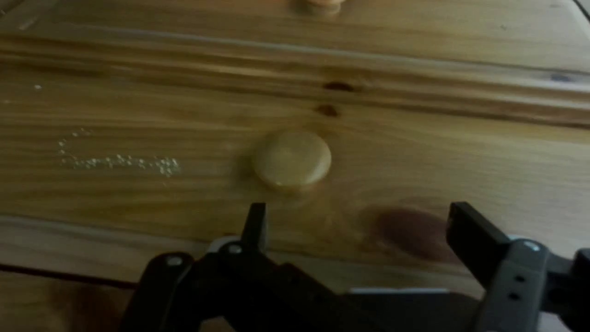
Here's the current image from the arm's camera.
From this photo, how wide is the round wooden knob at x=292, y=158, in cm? 4.6 centimetres
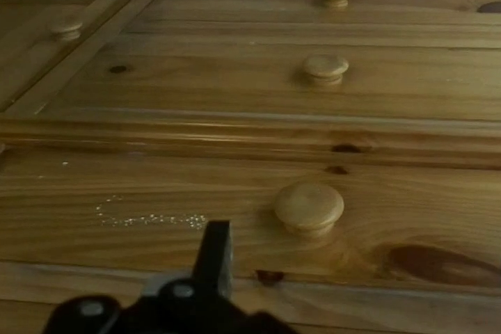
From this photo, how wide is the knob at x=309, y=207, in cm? 4.3 centimetres
